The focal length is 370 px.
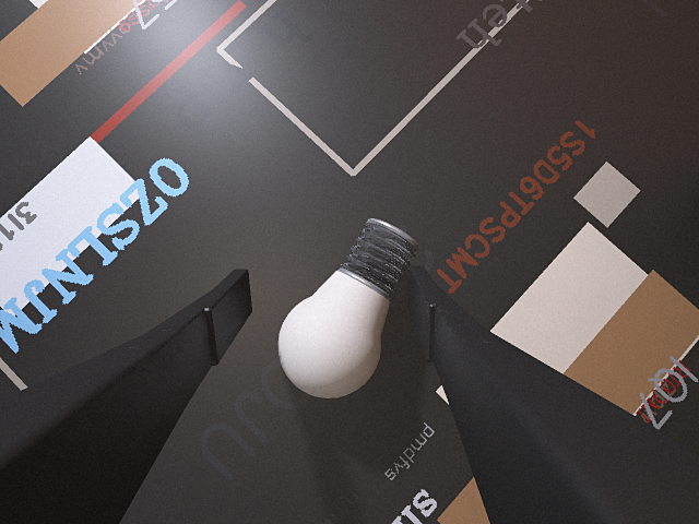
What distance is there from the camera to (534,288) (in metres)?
0.18

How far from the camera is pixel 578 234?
180mm

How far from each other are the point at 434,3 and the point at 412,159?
0.09m

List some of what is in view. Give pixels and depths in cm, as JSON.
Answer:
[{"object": "bulb", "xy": [346, 316], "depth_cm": 13.8}]

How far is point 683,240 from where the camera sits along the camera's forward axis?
7.10 inches

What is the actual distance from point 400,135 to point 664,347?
0.524 ft

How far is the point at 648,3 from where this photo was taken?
195 millimetres

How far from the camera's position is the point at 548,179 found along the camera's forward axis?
0.18 meters

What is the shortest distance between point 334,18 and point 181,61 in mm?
81

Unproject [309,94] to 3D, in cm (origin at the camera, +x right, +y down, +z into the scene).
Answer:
(-2.0, -8.4, 18.8)

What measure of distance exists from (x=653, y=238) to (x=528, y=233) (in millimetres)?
61

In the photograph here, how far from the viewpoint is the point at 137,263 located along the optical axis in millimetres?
177

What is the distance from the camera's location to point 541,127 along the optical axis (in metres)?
0.19

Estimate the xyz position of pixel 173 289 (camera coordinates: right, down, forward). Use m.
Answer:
(-0.083, 0.013, 0.176)

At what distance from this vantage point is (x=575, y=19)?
0.634ft
